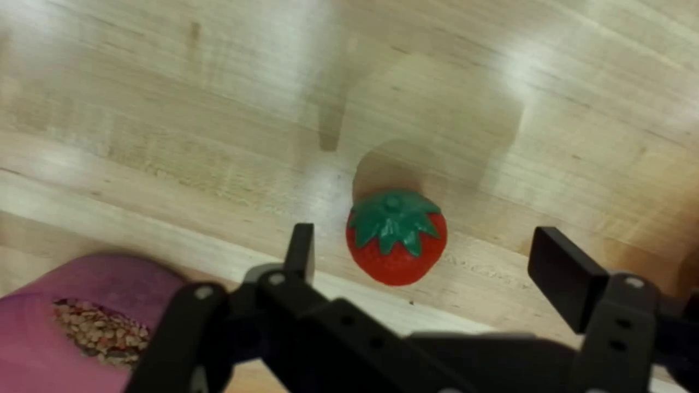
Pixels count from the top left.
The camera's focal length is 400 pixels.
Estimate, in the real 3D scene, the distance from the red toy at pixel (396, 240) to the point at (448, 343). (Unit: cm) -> roughly 7.1 cm
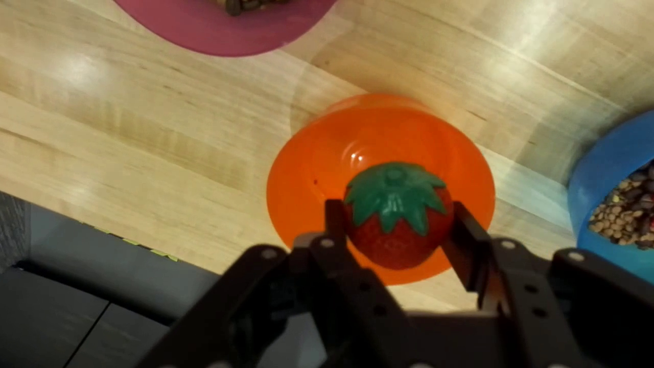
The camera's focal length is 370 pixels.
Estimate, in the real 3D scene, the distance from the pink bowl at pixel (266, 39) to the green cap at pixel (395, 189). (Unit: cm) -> roughly 9.4 cm
